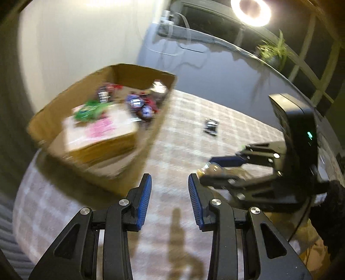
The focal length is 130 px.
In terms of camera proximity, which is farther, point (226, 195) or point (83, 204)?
point (226, 195)

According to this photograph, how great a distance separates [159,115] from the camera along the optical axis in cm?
16.1

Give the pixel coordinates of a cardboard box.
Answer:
[151, 138]

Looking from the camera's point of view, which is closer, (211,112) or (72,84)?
(72,84)

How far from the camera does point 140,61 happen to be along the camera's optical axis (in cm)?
60.0

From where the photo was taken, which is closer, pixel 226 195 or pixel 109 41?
pixel 226 195

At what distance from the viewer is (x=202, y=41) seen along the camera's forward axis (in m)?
0.519

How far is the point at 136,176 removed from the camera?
6.04 inches

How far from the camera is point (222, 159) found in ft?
0.612

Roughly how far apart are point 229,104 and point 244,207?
2.597 feet

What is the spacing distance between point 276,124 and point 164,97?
3.274 ft

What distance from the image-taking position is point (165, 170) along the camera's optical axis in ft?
0.598

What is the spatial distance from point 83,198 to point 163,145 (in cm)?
14.3

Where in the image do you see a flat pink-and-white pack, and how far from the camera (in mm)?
[101,127], 157 mm

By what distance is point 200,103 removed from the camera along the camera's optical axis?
1.073 feet

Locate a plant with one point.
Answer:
(274, 51)

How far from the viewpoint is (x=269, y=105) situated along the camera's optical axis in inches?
27.34

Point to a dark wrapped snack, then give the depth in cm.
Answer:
(211, 127), 26.2 cm

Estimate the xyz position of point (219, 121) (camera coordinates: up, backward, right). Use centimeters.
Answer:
(5.1, -29.6, 11.6)

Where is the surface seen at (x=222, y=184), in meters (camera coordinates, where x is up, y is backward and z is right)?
(-0.049, -0.143, 0.062)

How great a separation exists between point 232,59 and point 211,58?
0.399 ft
